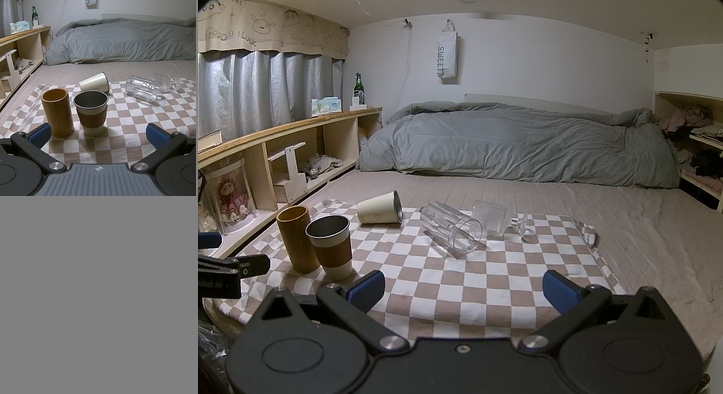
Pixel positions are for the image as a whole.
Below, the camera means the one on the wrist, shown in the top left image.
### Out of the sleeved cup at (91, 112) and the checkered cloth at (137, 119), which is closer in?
The sleeved cup is in front.

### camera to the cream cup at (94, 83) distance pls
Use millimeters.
550mm.

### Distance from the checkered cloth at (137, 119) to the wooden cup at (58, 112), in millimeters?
Close to 242mm.

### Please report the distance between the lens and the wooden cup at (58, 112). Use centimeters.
34.2cm from the camera.

